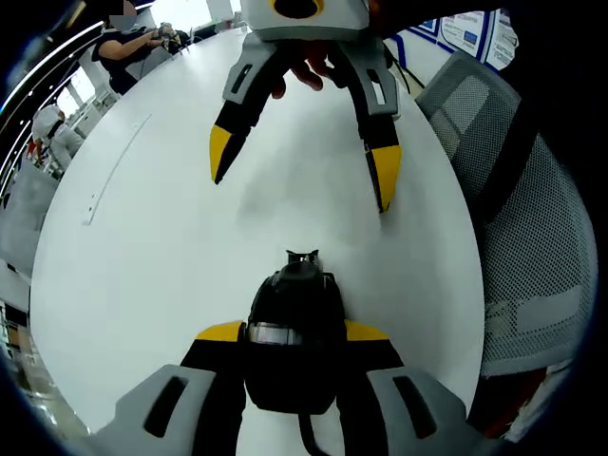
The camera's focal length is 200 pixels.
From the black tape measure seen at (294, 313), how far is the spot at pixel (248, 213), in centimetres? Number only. 13.7
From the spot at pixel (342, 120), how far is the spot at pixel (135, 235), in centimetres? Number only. 32.2
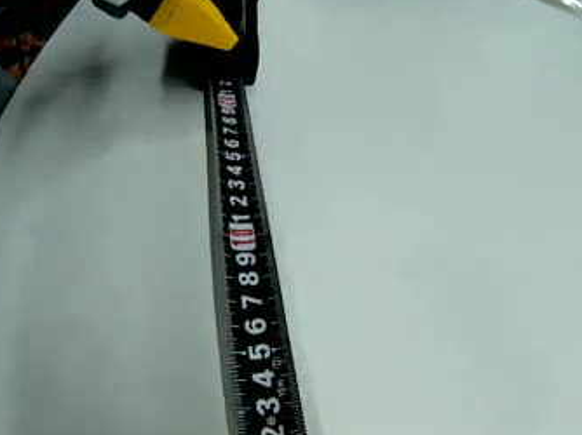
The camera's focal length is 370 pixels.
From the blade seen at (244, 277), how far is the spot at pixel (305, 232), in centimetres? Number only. 4.7
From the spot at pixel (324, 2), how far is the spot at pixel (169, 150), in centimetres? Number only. 24.7
